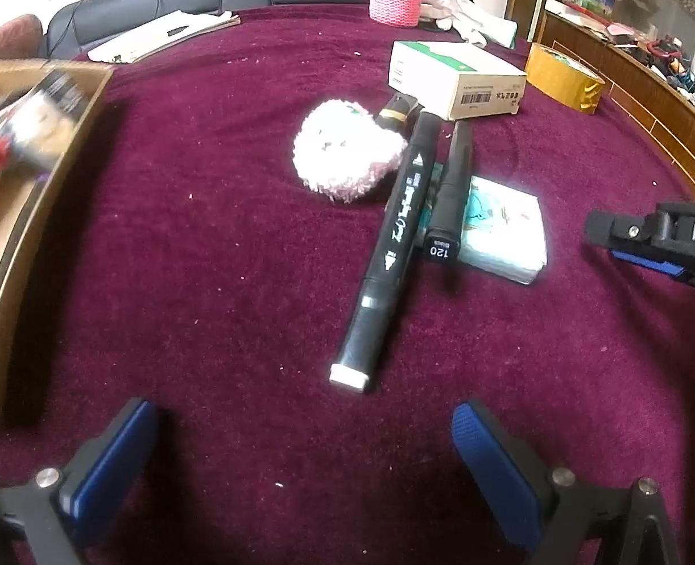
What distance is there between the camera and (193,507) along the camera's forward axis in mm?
86

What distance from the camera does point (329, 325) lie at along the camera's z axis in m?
0.13

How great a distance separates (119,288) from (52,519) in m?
0.11

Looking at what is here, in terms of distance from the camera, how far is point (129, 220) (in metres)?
0.15

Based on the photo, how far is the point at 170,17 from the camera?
0.41m

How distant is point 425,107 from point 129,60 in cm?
36.6

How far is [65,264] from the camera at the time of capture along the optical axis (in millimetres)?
133

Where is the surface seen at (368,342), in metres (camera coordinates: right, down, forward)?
(0.007, 0.020, 0.119)

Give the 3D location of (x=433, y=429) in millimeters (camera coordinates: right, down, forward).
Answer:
(31, 50, 111)

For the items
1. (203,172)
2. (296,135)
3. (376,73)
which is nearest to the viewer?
(203,172)

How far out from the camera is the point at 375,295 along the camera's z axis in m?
0.13

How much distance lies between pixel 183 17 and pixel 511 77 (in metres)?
0.52

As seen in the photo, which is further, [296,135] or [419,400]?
[296,135]

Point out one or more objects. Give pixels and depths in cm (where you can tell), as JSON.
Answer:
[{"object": "long black marker", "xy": [392, 251], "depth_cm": 13.4}, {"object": "pink fluffy ball", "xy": [344, 154], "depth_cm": 15.8}, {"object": "booklet", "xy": [165, 32], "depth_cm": 36.5}, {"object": "cardboard box", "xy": [23, 234]}, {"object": "tissue pack", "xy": [500, 234], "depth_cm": 14.7}, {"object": "shorter black marker", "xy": [449, 199], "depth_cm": 15.1}]

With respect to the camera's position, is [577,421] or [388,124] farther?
[388,124]

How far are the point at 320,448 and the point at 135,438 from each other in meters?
0.06

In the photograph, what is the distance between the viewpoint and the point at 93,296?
0.12 metres

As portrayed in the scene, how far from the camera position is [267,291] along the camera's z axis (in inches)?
5.35
